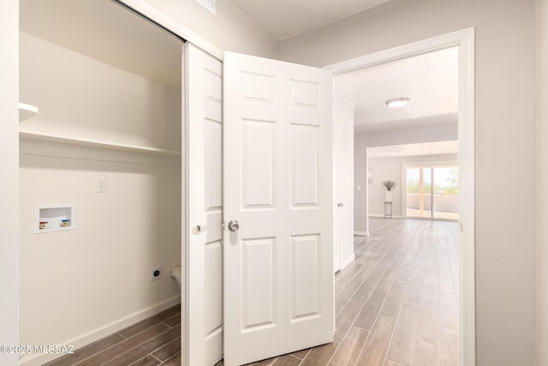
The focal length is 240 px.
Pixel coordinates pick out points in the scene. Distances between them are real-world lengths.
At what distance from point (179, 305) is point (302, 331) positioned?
1.52 metres

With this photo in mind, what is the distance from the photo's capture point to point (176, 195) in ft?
8.62

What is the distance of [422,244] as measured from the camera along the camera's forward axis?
501 centimetres

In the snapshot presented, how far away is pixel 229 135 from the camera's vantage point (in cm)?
162

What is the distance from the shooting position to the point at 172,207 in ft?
8.50

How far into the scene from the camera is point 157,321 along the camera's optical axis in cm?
226

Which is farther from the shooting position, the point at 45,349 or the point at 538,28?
the point at 45,349

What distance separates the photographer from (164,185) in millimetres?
2521

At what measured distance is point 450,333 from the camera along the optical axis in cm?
199

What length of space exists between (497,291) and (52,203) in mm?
3013

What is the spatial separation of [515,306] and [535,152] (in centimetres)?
89

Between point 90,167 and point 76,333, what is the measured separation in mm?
1300

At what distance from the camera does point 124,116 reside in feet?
7.23

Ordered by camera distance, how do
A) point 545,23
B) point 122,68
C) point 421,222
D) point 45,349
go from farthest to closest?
point 421,222
point 122,68
point 45,349
point 545,23

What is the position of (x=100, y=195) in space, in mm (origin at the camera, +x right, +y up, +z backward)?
(-1481, -110, -2029)

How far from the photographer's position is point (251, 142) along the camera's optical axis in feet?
5.51

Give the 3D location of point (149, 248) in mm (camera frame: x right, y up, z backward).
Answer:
(-1249, -652, -2383)

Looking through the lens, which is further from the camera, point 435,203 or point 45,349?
point 435,203

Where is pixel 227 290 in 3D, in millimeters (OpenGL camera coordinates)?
(-317, -727, -1615)

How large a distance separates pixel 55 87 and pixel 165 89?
0.94 m

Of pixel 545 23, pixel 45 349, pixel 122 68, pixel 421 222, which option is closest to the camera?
pixel 545 23

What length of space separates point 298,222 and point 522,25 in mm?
1776

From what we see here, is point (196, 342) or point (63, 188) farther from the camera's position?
point (63, 188)
